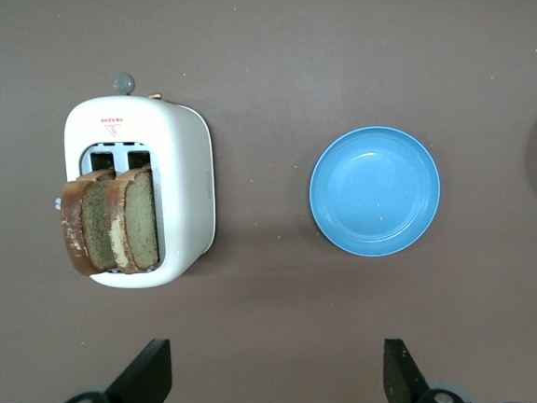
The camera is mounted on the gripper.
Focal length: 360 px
what correction lines the end effector up with the white toaster at (123,132)? horizontal and vertical
1) 7.3 inches left, 5.0 inches down 2) 7.3 inches right, 5.0 inches up 3) 7.3 inches left, 5.0 inches up 4) 7.3 inches right, 5.0 inches down
3
The slice at (84,194): nearer than 20 inches to the end effector's fingertips?
1) No 2) Yes
2
What is the remaining forward travel for the fingers to reach the blue plate at (374,194)?
1) 4.2 inches 2) 10.3 inches 3) 6.6 inches 4) 16.0 inches
4
